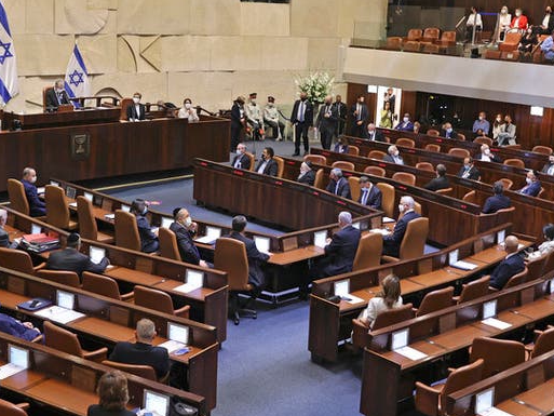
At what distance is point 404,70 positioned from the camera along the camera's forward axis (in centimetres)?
2234

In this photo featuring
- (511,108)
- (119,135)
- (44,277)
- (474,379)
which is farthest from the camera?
(511,108)

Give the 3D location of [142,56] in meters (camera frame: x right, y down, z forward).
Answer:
(-3.05, -3.42, 20.34)

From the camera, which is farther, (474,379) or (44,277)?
(44,277)

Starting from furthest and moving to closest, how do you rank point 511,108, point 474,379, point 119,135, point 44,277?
point 511,108 > point 119,135 > point 44,277 > point 474,379

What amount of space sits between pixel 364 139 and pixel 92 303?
11775mm

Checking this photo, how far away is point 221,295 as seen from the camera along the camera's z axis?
9.20 meters

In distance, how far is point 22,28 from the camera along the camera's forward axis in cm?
1804

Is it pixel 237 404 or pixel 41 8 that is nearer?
pixel 237 404

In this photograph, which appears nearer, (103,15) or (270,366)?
(270,366)

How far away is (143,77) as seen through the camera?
20.5m

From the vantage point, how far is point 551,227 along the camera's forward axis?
11.0 metres

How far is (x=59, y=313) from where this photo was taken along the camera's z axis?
26.8 ft

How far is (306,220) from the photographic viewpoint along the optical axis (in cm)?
1378

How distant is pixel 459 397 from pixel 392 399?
1.22 metres

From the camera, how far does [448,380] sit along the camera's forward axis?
7.07 meters

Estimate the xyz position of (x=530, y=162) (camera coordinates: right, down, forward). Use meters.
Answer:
(4.92, -0.88, 17.38)

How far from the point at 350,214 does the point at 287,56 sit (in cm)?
1205

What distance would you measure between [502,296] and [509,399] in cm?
230

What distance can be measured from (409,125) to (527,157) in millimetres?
3629

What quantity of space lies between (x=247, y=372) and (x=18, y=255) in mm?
2774

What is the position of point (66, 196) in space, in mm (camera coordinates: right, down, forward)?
(-3113, -173, 13238)

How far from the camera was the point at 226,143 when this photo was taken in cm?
1895
